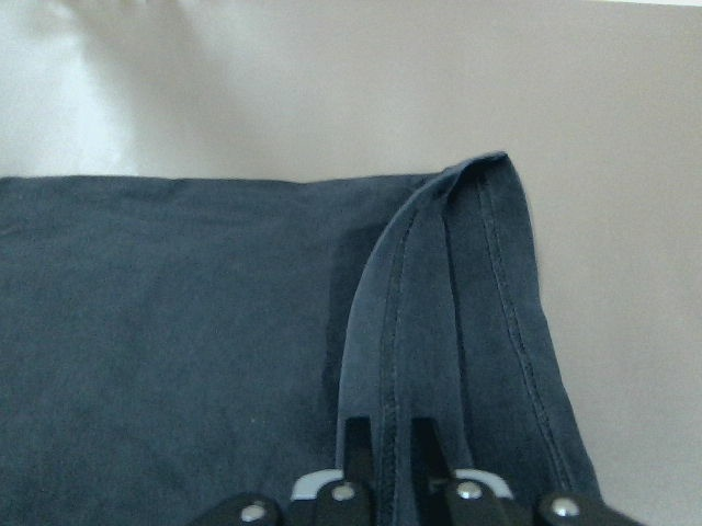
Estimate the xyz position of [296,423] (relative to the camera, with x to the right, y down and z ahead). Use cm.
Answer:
(-2.0, 5.9, 18.5)

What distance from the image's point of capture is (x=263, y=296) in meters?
0.21

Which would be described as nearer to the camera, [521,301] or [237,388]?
[237,388]

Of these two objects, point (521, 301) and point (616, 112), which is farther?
point (616, 112)

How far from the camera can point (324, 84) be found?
0.963ft

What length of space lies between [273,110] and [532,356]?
18.4 cm

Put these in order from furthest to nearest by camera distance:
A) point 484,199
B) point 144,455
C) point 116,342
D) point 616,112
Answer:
point 616,112, point 484,199, point 116,342, point 144,455

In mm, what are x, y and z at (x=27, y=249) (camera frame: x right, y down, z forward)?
(-143, -5, 223)

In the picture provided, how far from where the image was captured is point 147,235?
0.755ft

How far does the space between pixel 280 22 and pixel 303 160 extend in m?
0.12

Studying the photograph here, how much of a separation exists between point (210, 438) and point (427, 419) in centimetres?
8.3

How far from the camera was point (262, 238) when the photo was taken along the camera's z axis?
0.747 feet

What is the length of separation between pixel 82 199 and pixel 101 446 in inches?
4.59

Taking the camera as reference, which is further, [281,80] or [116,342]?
[281,80]

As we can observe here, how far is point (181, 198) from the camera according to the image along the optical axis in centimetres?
24.2

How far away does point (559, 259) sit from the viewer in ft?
0.81

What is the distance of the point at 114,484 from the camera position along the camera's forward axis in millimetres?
172

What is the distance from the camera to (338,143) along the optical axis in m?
0.27

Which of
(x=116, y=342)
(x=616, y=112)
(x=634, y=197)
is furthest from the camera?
(x=616, y=112)

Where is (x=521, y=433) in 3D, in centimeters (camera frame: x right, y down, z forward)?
(6.1, 6.2, 18.2)

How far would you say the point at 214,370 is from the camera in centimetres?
19.5

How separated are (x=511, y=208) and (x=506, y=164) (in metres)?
0.03

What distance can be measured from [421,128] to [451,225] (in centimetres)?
7.5
